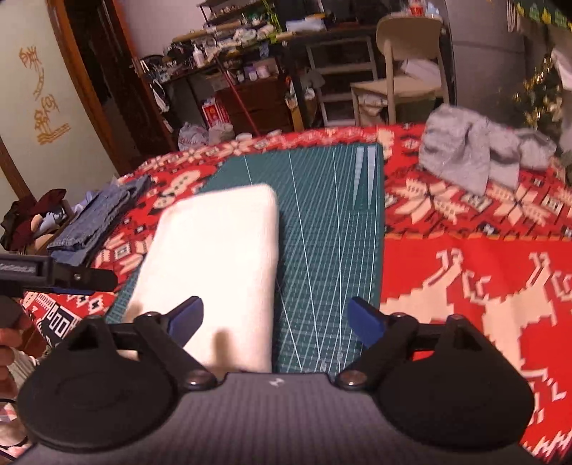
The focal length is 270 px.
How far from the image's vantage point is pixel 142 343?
0.230 ft

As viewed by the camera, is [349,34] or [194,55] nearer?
[349,34]

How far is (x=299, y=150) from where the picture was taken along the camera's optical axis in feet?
1.424

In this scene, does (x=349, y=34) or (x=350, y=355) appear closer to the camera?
(x=350, y=355)

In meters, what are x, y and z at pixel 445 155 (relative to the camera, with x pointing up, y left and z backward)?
(0.103, -0.220, -0.281)

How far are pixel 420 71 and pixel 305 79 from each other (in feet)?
2.458

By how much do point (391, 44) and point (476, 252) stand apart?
88.6 centimetres

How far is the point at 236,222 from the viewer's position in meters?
0.243

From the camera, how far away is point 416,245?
8.57 inches

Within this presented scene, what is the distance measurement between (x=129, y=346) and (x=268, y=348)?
0.361 ft

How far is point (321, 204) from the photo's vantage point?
0.304m

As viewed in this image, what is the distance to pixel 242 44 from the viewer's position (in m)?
1.423

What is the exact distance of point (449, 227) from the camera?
0.713 ft

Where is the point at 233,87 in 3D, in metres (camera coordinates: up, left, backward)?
(1.040, 0.290, -1.641)

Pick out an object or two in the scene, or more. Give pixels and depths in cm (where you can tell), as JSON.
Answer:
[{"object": "beige chair", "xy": [404, 72]}, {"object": "crumpled grey garment", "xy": [476, 157], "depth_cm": 25.6}, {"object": "mat", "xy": [333, 222], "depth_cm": 27.3}]

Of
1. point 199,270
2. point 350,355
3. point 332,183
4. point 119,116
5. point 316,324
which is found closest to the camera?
point 350,355

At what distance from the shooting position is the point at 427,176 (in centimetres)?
28.3
